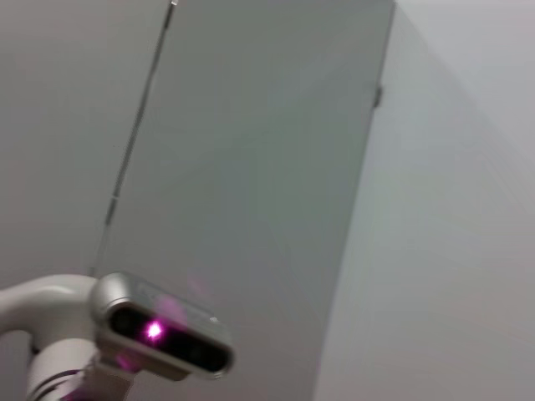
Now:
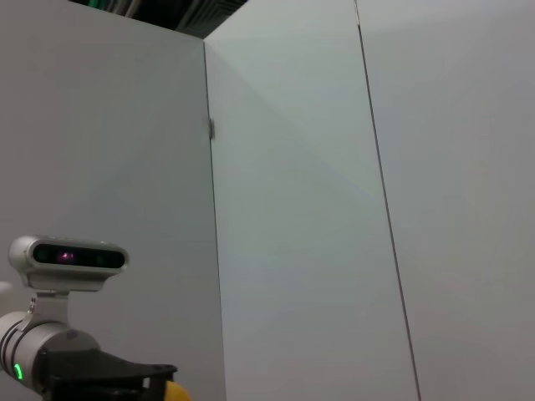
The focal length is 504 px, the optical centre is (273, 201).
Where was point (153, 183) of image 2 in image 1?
[305, 138]
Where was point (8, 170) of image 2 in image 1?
[177, 90]
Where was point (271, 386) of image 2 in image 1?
[375, 380]
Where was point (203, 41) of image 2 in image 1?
[394, 2]
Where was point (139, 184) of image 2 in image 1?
[291, 135]
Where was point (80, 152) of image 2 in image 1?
[245, 89]
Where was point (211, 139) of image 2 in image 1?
[374, 108]
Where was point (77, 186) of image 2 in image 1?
[234, 122]
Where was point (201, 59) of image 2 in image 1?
[387, 21]
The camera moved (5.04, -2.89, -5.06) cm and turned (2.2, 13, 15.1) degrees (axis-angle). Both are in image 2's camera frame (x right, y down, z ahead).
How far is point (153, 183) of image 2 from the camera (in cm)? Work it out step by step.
Match in image 1: (305, 138)
Lens distortion: small
With the camera's turn undone = (305, 138) rotated by (-2.2, -13, -15.1) degrees = (176, 166)
Parallax in x = 176 - 153 = 23 px
Pixels from centre = 176 - 273 = -97 px
Depth = (focal length × move right - pixels from centre × move ahead) / parallax = (504 × 5.04 - (-97) × (-5.06)) / 23 = (2540.16 - 490.82) / 23 = 2049.34 / 23 = 89.1 cm
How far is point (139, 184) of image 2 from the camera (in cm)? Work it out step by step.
Match in image 1: (291, 135)
Lens distortion: small
With the camera's turn undone = (291, 135) rotated by (-2.2, -13, -15.1) degrees = (161, 166)
Parallax in x = 161 - 139 = 22 px
Pixels from centre = 161 - 273 = -112 px
Depth = (focal length × move right - pixels from centre × move ahead) / parallax = (504 × 5.04 - (-112) × (-5.06)) / 22 = (2540.16 - 566.72) / 22 = 1973.44 / 22 = 89.7 cm
